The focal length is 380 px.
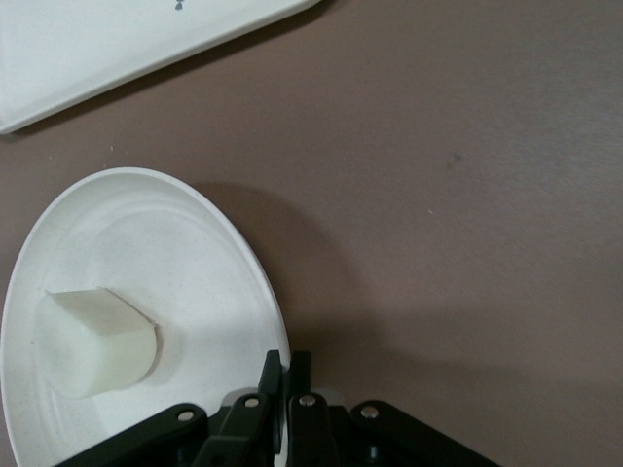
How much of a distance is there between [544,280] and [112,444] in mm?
161

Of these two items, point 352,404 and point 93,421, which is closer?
point 352,404

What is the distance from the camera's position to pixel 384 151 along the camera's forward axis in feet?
0.586

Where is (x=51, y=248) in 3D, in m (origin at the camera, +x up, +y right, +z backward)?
(-0.007, -0.144, -0.205)

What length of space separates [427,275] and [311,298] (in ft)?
0.188

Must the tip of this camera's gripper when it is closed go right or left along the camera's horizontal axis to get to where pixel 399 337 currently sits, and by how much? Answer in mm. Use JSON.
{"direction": "right", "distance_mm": 50}

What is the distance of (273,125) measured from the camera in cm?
20.1

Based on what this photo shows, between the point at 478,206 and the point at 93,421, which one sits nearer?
the point at 478,206

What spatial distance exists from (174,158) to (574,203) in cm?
20.3

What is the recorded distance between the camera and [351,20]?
187mm

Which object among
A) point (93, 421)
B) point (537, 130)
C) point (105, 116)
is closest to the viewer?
point (537, 130)

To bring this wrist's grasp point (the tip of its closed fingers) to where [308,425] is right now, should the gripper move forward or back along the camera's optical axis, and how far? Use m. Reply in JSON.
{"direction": "back", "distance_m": 0.062}

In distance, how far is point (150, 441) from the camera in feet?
0.322

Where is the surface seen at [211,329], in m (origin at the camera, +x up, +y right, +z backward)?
(-0.046, -0.050, -0.185)

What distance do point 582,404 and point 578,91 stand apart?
12.4cm

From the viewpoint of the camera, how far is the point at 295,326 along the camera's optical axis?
0.189m

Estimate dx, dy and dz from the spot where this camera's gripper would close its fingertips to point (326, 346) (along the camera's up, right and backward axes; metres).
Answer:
(0.006, 0.017, -0.018)

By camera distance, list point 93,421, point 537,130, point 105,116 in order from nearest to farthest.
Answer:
1. point 537,130
2. point 93,421
3. point 105,116

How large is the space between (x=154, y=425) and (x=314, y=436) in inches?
1.84

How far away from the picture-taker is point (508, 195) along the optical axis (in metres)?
0.159

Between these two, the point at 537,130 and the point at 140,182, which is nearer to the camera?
the point at 537,130

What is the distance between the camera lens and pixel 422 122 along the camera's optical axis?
17.3cm

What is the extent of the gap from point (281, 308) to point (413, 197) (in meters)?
0.085

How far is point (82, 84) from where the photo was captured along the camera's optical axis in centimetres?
24.3

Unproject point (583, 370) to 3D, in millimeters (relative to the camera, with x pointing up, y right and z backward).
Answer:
(-53, 106, -146)

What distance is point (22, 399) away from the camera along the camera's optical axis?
21.0cm

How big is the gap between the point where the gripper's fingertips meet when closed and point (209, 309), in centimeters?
5.1
